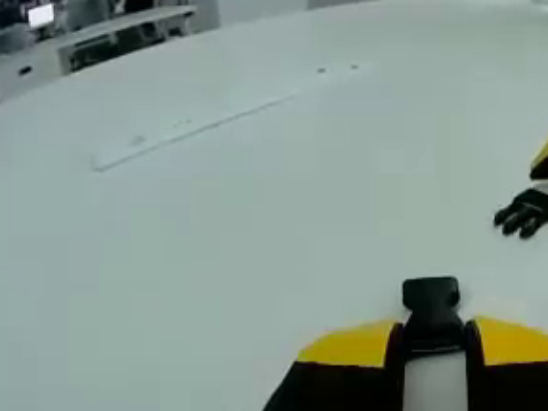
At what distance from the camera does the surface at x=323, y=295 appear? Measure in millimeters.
around 156 mm
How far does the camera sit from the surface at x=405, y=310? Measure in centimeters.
around 13.8 cm
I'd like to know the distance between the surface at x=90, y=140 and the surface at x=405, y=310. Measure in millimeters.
around 333 mm
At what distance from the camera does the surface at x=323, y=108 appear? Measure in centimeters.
around 32.2 cm
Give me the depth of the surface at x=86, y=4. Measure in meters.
around 3.551 m
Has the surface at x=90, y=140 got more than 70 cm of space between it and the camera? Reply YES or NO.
NO
